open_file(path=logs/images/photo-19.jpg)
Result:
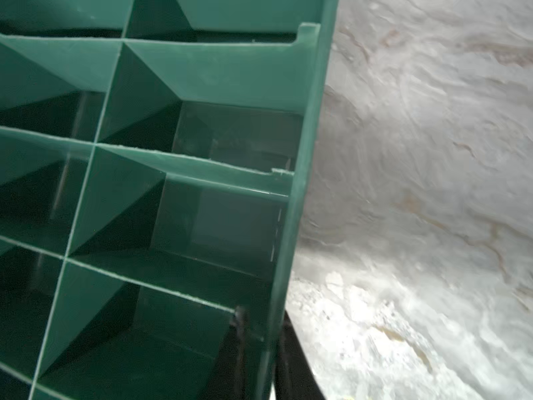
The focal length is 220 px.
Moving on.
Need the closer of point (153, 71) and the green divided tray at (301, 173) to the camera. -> The green divided tray at (301, 173) is closest.
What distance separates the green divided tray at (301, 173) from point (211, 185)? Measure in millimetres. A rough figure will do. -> About 104 mm.
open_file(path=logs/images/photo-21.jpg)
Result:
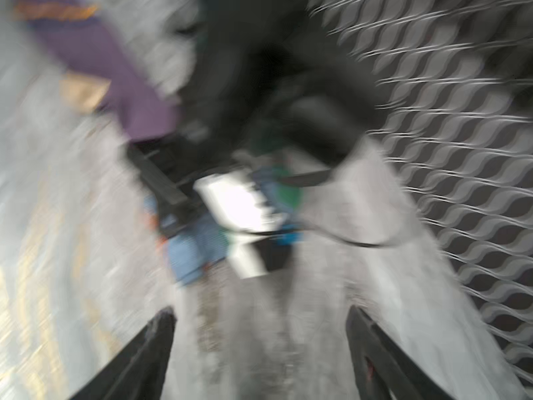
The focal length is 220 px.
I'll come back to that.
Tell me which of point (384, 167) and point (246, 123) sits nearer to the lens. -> point (246, 123)
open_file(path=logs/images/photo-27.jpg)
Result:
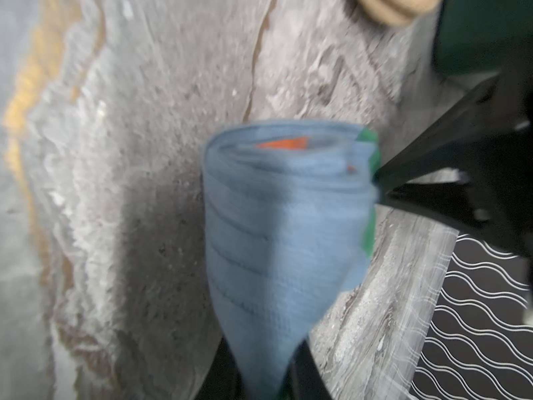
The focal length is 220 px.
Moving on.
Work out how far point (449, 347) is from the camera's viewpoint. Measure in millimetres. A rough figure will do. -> Maybe 527 mm.
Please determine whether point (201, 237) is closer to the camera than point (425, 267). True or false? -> True.
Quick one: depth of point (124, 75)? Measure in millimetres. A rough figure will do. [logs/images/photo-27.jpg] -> It's roughly 60 mm from the lens.
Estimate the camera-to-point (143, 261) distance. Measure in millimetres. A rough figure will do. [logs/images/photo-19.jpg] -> About 139 mm from the camera.
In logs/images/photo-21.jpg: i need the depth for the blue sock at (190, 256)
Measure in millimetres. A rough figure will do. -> That's 244 mm.
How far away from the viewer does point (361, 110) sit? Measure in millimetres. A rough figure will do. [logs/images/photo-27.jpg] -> 137 mm or so.
